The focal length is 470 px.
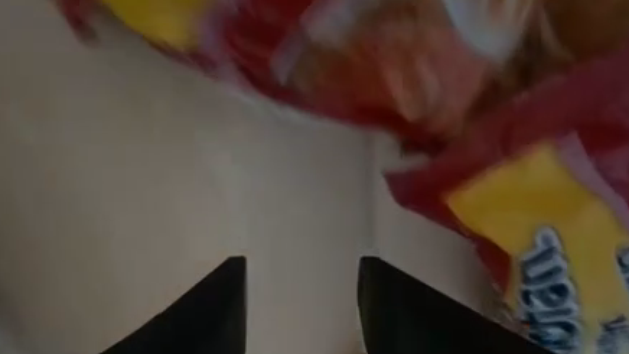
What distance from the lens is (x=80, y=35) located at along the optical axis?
0.401 feet

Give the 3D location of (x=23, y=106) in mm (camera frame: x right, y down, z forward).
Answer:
(-83, -20, 126)

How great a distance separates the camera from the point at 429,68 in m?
0.11

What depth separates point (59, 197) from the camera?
0.14m

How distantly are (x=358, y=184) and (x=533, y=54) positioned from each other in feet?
0.22

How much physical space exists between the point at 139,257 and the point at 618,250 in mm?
147

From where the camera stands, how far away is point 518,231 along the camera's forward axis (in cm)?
13.1

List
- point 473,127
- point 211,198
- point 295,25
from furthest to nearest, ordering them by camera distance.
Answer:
point 211,198, point 473,127, point 295,25

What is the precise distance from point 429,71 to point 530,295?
7.6cm

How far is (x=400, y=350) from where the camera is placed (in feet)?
0.27

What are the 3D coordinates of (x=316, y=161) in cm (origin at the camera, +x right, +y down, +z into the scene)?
(0.0, -0.5, 15.9)

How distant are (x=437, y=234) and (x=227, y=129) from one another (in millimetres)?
94

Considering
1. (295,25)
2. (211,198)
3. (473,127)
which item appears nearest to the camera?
(295,25)

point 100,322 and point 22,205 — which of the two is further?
point 100,322

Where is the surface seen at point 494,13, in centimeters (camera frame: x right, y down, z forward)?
(4.0, -3.6, 11.1)

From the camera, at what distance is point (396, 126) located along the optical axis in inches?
4.68

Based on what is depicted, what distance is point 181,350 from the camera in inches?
2.37

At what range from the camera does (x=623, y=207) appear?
130 mm

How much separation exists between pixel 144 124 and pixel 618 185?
130 mm

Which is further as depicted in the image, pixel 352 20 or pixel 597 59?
pixel 597 59

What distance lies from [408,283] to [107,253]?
0.11 metres

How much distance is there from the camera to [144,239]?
15.5cm

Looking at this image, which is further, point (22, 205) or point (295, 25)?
point (22, 205)
